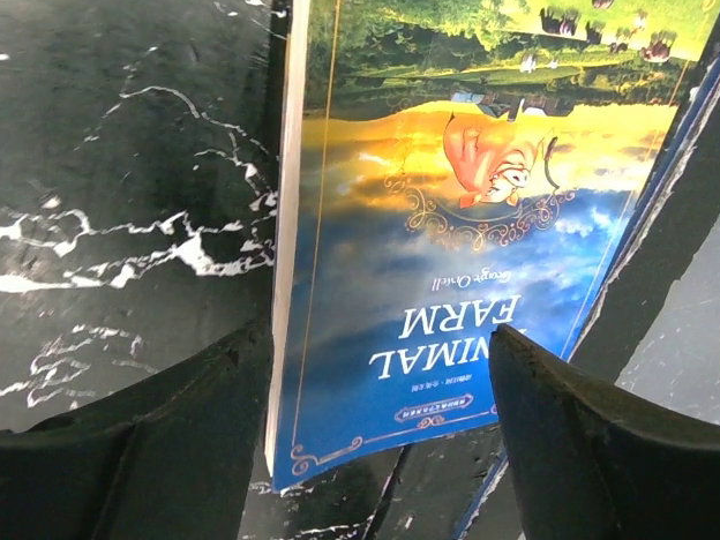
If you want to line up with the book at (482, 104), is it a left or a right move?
right
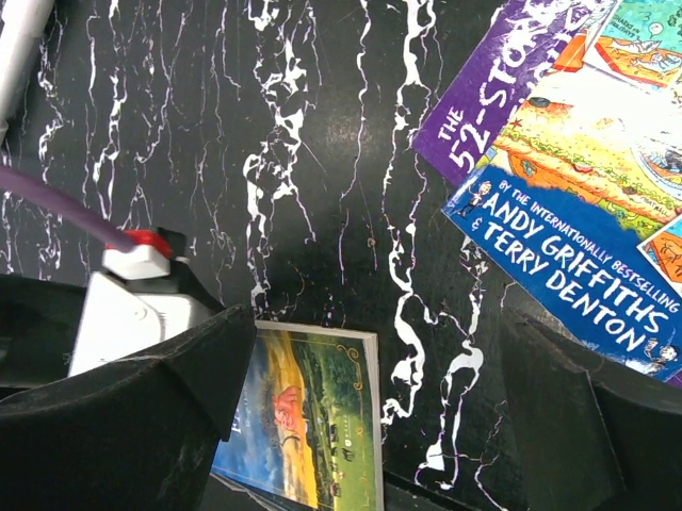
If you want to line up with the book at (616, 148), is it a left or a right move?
right
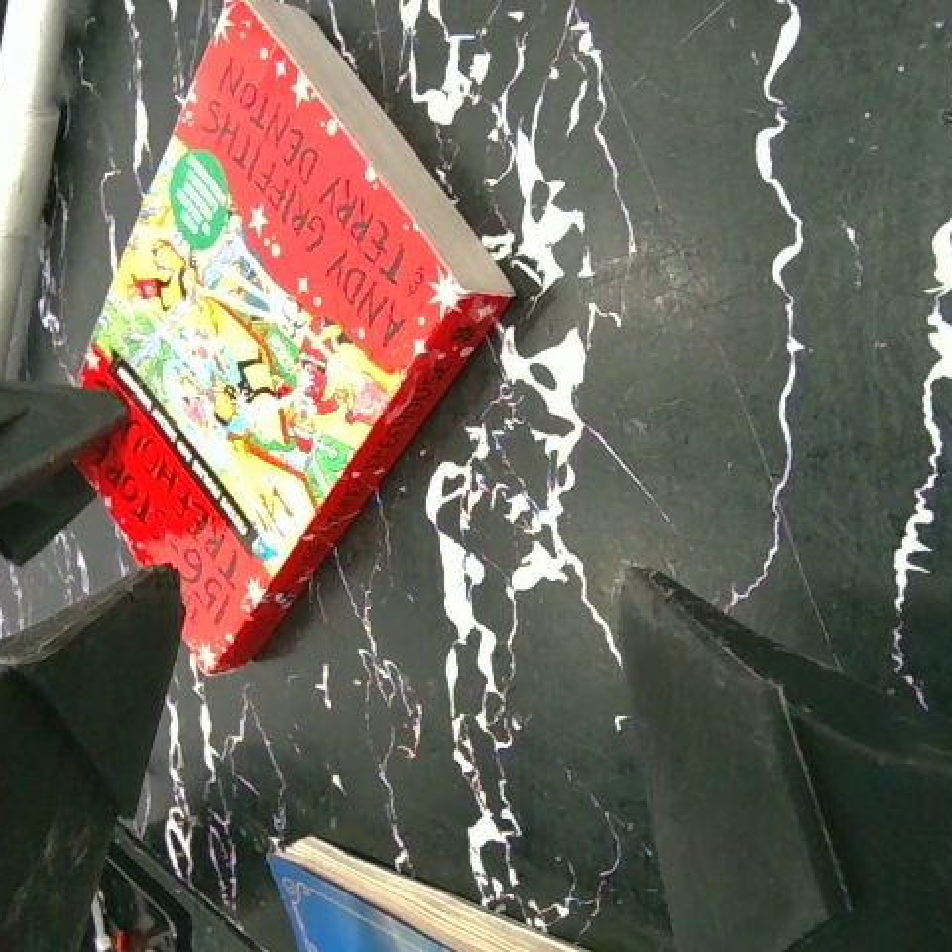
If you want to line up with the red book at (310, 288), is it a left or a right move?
left
